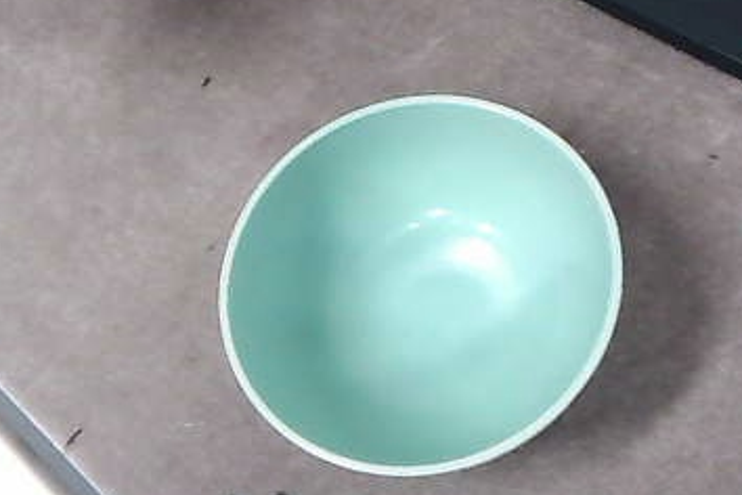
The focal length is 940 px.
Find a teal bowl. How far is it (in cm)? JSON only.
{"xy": [424, 267], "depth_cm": 33.4}
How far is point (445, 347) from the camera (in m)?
0.323
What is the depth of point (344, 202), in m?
0.327
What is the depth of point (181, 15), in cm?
41.8
